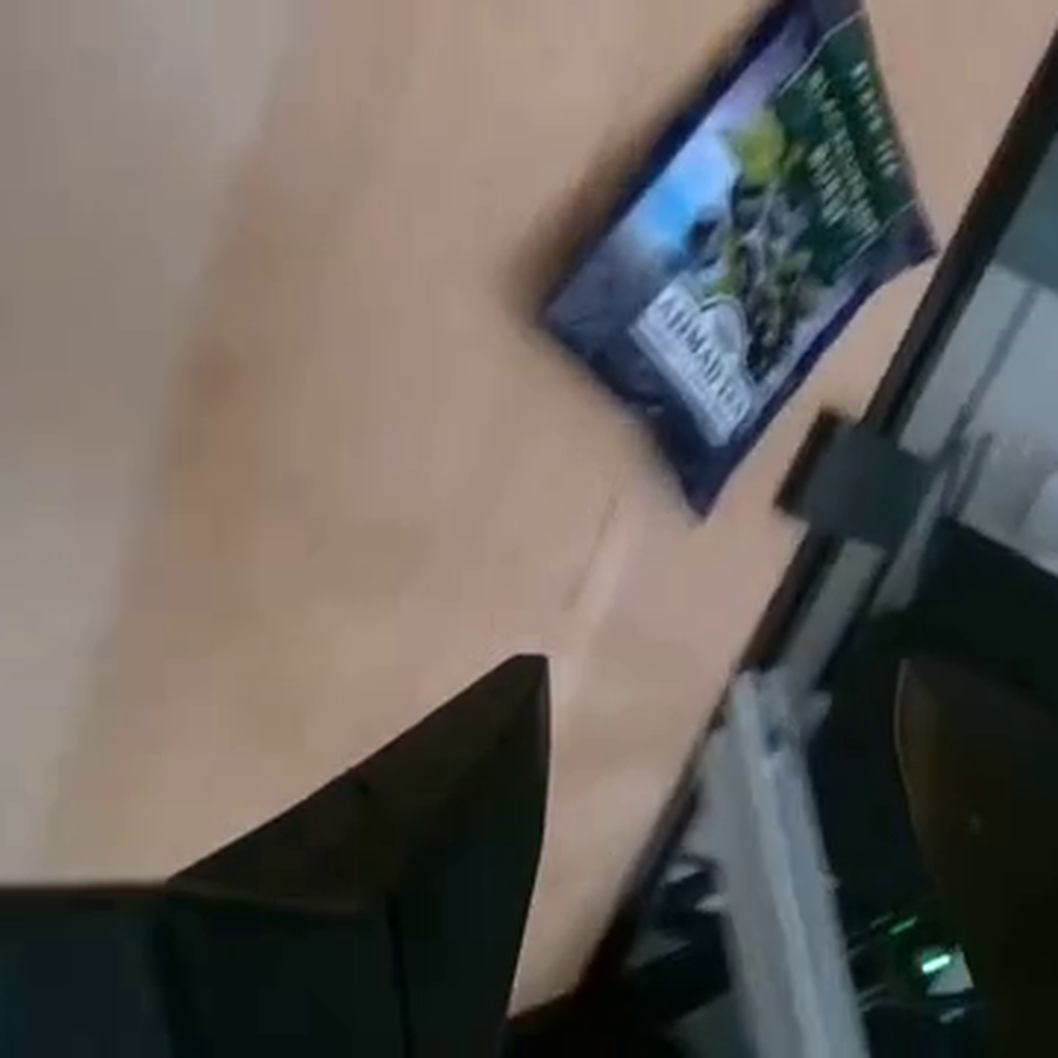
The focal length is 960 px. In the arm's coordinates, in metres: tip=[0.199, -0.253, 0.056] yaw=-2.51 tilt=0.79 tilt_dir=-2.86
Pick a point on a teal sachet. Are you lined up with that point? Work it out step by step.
Teal sachet: pixel (739, 248)
Where the gripper would land if lowered straight down: (429, 495)
Offset right in the picture: about 0.058 m
Offset up in the picture: about 0.028 m
Picture right, in the arm's axes = (cos(yaw), sin(yaw)) = (cos(-2.51), sin(-2.51)) = (-0.807, -0.590)
Picture up, in the arm's axes = (-sin(yaw), cos(yaw)) = (0.590, -0.807)
Move = offset right * picture right + offset up * picture up = 0.058 * (-0.807, -0.590) + 0.028 * (0.590, -0.807) = (-0.030, -0.057) m
New position = tip + move = (0.199, -0.253) + (-0.030, -0.057) = (0.169, -0.310) m
Distance to move = sqrt((-0.030)^2 + (-0.057)^2) = 0.064 m
Lined up (within 0.02 m)? 0.064 >= 0.02, so no
